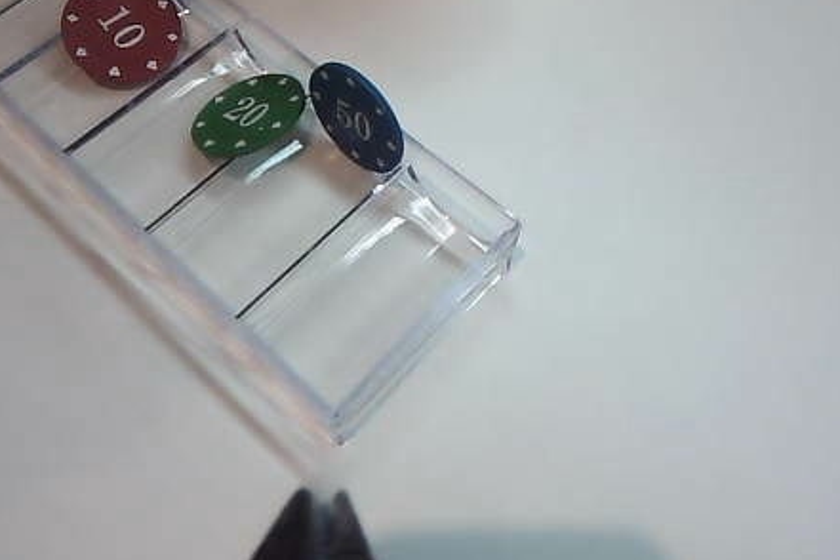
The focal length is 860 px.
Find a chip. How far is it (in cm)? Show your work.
Location: (120, 29)
Opposite edges: (61, 31), (181, 31)
Span in pixels = 181 - 61 = 120 px
Real span ~ 3.9 cm
Distance from the camera = focal length * real span / span in pixels = 860 * 3.9 / 120 = 27.9 cm
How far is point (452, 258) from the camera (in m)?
0.261
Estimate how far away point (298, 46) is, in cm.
30.8
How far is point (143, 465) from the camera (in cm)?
23.2
